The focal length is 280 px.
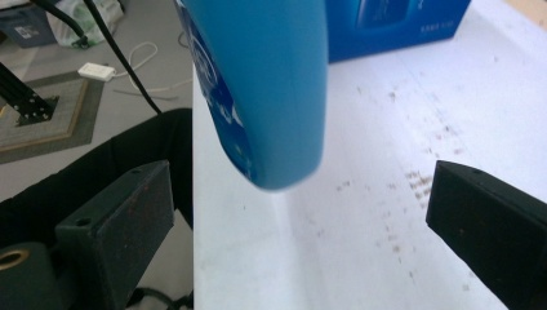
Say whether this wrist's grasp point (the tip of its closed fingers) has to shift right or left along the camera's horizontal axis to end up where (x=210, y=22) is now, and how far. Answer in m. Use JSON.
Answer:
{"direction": "left", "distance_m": 0.023}

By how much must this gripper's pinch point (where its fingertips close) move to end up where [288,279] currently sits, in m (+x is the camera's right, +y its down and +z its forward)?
(0.005, 0.100, 0.132)

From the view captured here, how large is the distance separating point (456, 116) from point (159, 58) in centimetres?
180.1

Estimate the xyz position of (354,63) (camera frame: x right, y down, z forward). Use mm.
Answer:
(116, -130, 396)

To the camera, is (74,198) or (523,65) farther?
(74,198)

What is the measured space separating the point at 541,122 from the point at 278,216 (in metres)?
0.30

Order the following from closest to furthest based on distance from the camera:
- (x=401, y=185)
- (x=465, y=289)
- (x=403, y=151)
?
(x=465, y=289), (x=401, y=185), (x=403, y=151)

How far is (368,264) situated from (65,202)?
458 mm

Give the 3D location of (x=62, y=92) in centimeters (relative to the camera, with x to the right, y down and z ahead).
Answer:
(-124.4, -37.5, 164.6)

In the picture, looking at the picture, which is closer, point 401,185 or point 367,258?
point 367,258

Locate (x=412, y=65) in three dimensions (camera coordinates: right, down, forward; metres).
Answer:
(0.191, -0.124, 0.381)

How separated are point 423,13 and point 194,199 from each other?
368mm

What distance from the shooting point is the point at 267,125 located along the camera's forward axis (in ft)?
0.25

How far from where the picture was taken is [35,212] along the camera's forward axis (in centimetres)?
42.8

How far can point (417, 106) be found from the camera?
1.110ft

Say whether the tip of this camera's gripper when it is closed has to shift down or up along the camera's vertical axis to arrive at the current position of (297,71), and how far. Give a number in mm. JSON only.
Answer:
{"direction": "up", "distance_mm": 29}

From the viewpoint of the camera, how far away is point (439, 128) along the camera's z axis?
1.036 ft

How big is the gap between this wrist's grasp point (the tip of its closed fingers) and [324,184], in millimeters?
189

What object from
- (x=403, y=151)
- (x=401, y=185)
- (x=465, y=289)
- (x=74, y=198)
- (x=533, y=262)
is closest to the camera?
(x=533, y=262)

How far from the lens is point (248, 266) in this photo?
10.05 inches

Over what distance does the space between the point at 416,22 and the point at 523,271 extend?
389 mm

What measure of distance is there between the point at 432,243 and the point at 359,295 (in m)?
0.08

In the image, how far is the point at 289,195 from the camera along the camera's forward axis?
291 mm

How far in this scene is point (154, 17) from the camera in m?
2.10

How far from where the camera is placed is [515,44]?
1.247 feet

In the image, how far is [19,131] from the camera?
4.892ft

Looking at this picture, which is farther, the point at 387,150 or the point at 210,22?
the point at 387,150
